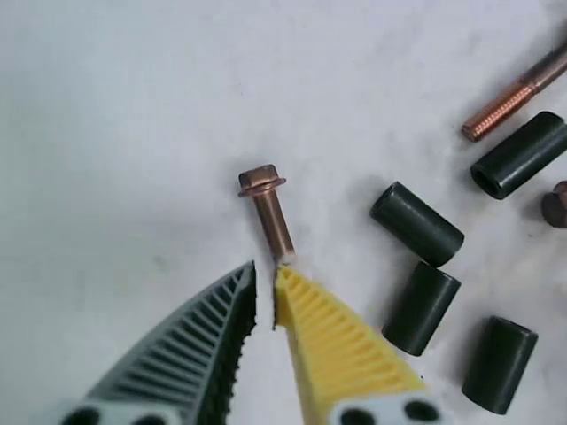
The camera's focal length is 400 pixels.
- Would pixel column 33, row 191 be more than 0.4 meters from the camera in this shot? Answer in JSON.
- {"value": false}
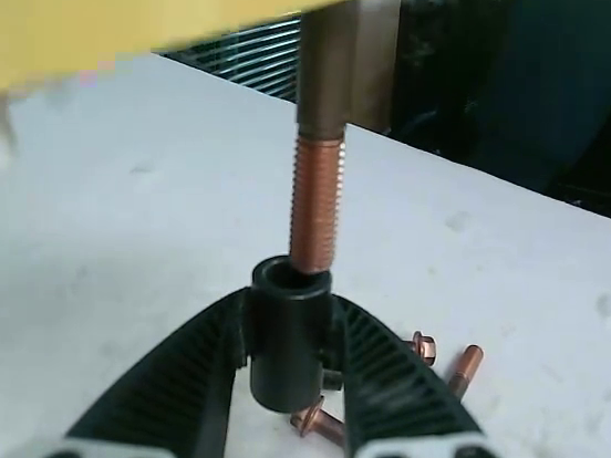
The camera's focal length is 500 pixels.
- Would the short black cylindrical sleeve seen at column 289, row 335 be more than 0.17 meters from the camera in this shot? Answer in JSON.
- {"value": false}
